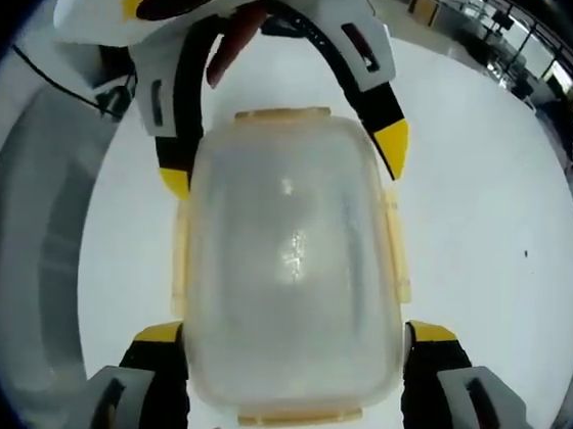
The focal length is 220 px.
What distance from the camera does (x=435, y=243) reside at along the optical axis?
0.17m

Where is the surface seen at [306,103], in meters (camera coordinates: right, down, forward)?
(0.022, -0.130, 0.228)

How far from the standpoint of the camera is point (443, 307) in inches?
5.81

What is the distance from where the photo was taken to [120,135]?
228 mm

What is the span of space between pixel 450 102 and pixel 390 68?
31.8cm

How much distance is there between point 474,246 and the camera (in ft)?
0.55

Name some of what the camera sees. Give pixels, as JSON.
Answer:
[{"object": "container", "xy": [291, 268]}]

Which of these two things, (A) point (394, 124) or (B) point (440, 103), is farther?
(B) point (440, 103)

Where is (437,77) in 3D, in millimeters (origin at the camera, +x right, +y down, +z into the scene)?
(287, -271, 278)

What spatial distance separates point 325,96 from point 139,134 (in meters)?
0.24

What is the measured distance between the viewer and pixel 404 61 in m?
0.29

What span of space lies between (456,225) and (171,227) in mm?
284

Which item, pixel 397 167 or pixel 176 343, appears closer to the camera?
pixel 176 343

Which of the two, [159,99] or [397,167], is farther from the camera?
[397,167]

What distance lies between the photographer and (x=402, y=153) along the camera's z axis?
10.2 centimetres

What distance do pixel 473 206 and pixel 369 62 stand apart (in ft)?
0.72

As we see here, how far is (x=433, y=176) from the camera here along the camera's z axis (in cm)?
19.5

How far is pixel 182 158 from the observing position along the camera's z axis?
0.11 meters
